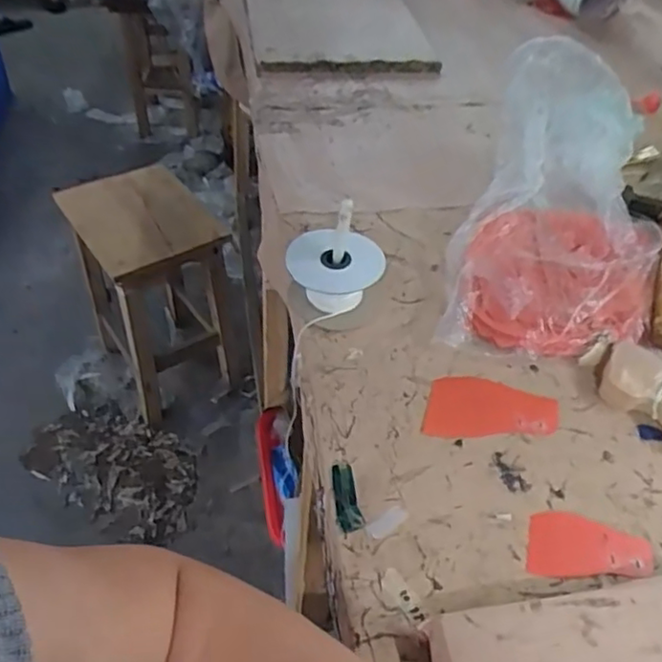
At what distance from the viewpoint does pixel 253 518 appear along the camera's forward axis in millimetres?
1232

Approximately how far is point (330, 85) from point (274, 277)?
1.236 ft

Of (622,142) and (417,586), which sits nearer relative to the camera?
(417,586)

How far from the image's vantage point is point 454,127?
89.8 centimetres

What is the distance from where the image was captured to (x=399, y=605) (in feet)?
1.393

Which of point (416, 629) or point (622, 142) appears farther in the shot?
point (622, 142)

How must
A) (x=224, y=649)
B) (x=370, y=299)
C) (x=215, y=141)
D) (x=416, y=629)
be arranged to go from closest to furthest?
1. (x=224, y=649)
2. (x=416, y=629)
3. (x=370, y=299)
4. (x=215, y=141)

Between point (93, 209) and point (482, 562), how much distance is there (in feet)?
3.417

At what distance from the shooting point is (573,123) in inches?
27.45

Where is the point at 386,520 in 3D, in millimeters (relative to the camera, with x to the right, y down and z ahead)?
(40, 139, 466)

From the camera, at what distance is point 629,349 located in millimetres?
583

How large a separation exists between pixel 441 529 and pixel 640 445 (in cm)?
19.3

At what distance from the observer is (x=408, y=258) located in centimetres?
68.2

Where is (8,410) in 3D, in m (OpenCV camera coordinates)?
(-0.706, 0.175, 1.393)

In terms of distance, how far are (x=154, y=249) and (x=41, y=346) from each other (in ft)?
1.859

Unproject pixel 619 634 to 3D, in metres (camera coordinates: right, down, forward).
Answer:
(0.179, 0.188, 0.395)

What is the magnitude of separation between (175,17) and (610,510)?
170.4 cm

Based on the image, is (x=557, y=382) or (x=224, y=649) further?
(x=557, y=382)

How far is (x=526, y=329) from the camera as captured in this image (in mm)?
585

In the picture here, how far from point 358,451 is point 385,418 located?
4.0cm

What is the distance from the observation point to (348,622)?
1.390ft

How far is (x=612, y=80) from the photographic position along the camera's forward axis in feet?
2.222

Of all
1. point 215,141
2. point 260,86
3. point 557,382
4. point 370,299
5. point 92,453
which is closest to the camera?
point 557,382
